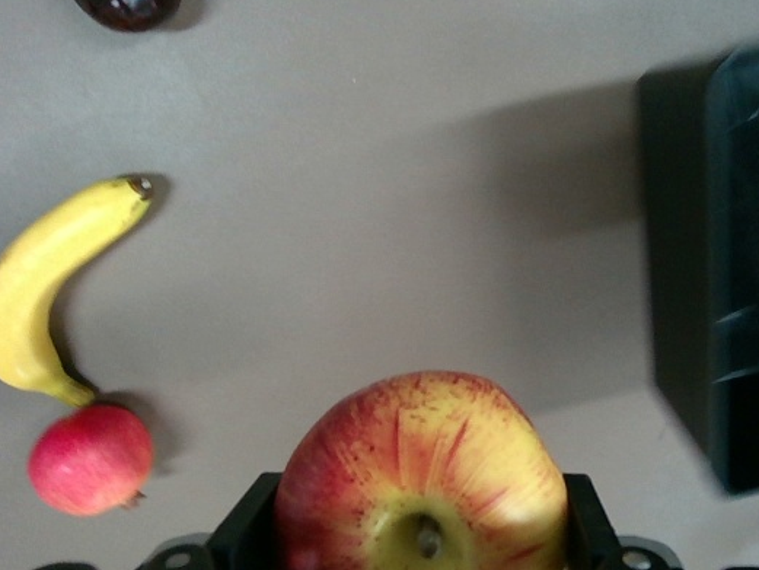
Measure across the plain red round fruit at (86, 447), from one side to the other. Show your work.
True size ≈ 7.5 cm
Edges: (75, 412), (107, 509)
Apparent size = √((107 − 75)² + (509 − 412)²) = 102 px
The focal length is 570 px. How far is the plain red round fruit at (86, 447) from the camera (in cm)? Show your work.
Distance from the camera = focal length × true size / apparent size = 570 × 7.5 / 102 = 41.9 cm
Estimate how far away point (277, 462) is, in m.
0.490
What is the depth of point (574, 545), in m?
0.133
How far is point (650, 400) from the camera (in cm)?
51.4
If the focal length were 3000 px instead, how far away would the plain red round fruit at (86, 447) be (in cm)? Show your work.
Distance from the camera = focal length × true size / apparent size = 3000 × 7.5 / 102 = 220.6 cm
